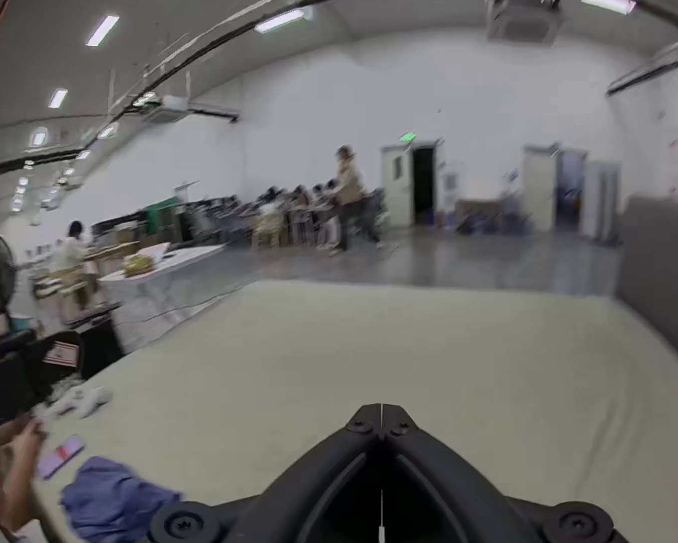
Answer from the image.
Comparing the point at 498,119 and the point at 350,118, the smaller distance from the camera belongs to the point at 498,119.
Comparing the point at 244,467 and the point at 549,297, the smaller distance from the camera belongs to the point at 244,467.
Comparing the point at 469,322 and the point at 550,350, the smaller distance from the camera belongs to the point at 550,350.
